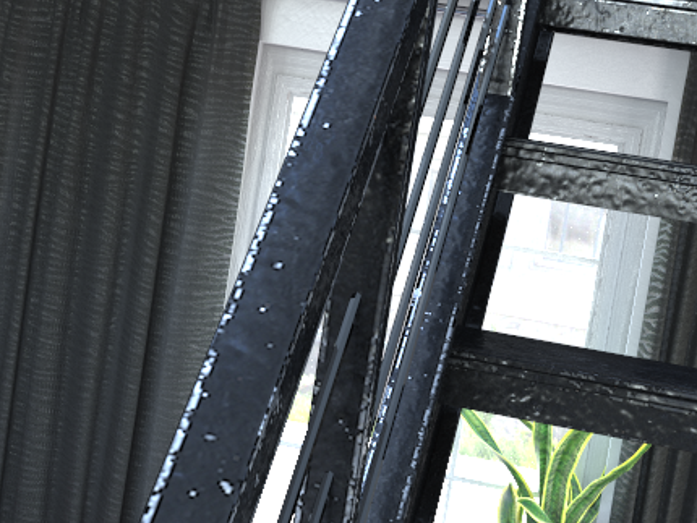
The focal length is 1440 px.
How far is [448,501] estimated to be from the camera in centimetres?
416

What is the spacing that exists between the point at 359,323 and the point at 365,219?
0.19 feet

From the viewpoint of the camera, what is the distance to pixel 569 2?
4.97 feet

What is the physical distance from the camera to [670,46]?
5.23 ft

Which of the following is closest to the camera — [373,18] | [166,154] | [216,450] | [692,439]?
[216,450]

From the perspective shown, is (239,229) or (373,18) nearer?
(373,18)

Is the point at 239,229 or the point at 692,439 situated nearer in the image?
the point at 692,439

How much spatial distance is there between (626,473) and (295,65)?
4.84ft

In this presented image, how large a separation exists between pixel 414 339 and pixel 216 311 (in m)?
3.04

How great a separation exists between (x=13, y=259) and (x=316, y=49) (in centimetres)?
107

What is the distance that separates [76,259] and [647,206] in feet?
9.76

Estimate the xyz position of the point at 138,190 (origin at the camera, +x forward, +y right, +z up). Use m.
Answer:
(4.05, -0.59, 0.20)

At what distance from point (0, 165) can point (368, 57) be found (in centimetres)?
355

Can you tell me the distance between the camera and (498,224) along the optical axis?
1468 millimetres

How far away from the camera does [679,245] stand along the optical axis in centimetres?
379

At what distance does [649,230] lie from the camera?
152 inches

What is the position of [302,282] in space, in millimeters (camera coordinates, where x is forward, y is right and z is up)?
(610, -20, -9)

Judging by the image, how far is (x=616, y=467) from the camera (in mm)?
3933

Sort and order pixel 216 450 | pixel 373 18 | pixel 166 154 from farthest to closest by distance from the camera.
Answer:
pixel 166 154 → pixel 373 18 → pixel 216 450

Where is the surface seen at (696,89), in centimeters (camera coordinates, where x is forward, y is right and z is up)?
(371, 90, 45)

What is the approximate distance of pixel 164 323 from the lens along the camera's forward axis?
4.09 meters

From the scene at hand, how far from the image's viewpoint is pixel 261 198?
4195mm

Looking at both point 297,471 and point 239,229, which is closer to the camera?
point 297,471
